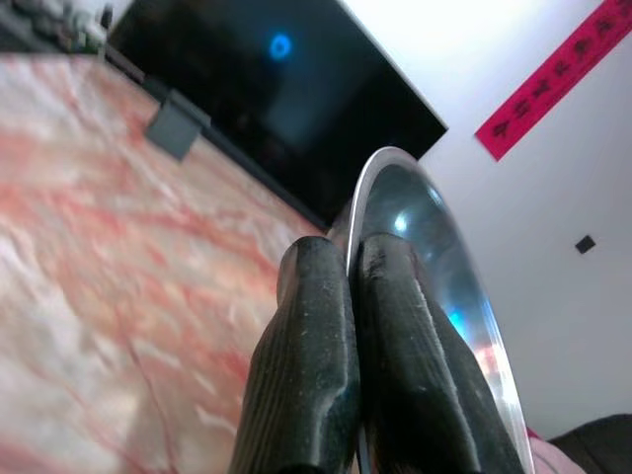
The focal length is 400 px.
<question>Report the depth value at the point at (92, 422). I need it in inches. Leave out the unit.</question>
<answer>8.1</answer>
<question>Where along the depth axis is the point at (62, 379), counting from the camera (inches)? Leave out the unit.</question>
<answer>8.4</answer>
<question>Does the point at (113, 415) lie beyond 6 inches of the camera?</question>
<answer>yes</answer>
